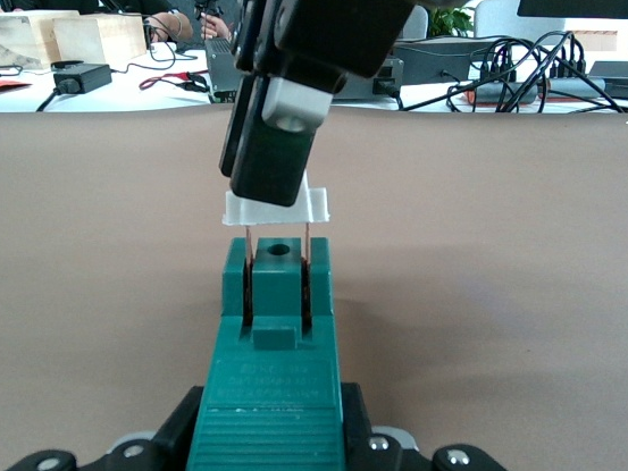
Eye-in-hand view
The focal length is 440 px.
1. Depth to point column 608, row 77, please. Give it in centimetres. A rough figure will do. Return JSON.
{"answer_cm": 70}
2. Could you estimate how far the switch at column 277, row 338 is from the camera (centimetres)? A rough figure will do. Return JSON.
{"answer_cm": 15}
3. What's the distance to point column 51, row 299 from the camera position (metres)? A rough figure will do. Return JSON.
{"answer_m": 0.22}
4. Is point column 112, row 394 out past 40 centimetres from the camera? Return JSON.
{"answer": false}
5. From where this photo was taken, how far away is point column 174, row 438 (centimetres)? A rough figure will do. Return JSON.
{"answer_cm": 12}
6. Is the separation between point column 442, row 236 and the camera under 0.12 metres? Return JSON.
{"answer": false}
